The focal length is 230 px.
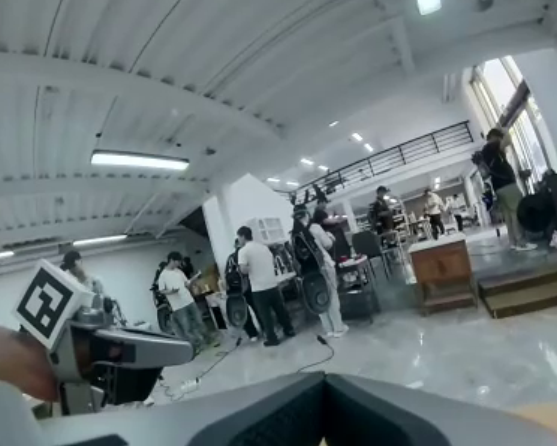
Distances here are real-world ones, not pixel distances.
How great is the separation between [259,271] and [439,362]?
7.715 ft

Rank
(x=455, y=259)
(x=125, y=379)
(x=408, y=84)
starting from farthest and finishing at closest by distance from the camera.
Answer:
(x=408, y=84) → (x=455, y=259) → (x=125, y=379)

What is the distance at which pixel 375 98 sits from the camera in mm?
2776

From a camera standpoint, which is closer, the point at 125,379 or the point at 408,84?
the point at 125,379

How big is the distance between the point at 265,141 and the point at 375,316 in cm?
325.4

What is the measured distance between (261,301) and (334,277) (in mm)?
1105

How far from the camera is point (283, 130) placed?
363.5 centimetres

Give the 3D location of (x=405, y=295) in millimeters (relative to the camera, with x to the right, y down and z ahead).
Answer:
(1723, 974, 2629)

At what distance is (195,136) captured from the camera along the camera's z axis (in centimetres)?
322.6

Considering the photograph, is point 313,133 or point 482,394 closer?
point 482,394

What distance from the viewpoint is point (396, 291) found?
271.0 centimetres

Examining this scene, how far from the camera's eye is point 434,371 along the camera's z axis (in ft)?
3.81

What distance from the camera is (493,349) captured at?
1.05 meters

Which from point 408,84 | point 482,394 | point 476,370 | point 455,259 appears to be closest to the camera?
point 482,394

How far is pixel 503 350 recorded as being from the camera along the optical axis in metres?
0.97

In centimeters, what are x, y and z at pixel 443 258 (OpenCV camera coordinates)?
(180.7, 34.6, 201.8)

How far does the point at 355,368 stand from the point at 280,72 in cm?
321.0

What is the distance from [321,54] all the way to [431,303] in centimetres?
318.2

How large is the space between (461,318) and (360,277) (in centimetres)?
138.8

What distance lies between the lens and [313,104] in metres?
3.19

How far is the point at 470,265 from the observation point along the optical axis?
1837mm

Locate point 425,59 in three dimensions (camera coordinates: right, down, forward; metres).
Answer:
(1.788, -2.220, 2.231)

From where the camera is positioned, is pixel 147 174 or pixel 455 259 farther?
pixel 147 174
